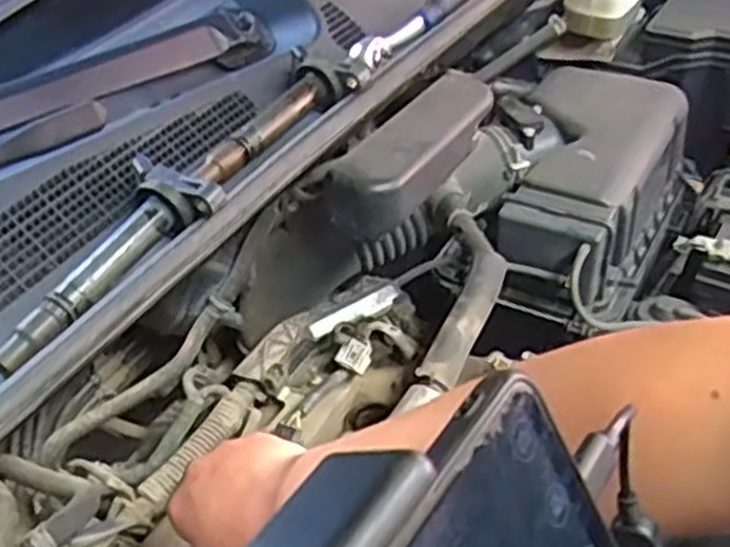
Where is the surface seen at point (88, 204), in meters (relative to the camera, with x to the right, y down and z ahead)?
(-0.181, -0.045, 0.542)

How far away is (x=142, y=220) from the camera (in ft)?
1.687

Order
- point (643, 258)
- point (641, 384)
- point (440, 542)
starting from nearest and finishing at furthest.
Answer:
point (440, 542) → point (641, 384) → point (643, 258)

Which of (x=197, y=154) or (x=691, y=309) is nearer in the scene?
(x=197, y=154)

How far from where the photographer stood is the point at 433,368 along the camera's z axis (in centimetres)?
69.3

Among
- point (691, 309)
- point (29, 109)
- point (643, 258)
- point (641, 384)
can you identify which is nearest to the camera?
point (641, 384)

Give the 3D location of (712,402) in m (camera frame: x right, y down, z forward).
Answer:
(0.129, 0.048, 0.318)

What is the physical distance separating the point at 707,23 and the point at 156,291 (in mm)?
853

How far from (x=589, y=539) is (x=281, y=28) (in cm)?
63.7

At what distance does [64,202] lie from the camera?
536mm

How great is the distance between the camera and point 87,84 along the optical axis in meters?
0.622

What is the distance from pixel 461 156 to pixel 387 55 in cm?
16.7

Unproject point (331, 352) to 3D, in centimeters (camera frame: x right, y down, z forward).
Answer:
(-3.1, 7.4, 77.9)

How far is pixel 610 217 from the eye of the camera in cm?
80.1

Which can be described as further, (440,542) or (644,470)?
(644,470)

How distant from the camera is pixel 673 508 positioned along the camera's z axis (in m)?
0.340

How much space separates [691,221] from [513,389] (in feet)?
3.111

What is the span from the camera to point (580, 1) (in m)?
1.034

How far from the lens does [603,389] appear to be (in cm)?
34.6

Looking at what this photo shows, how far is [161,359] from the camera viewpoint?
1038mm

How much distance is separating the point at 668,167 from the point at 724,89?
0.168 metres

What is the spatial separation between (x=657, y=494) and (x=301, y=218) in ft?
1.839
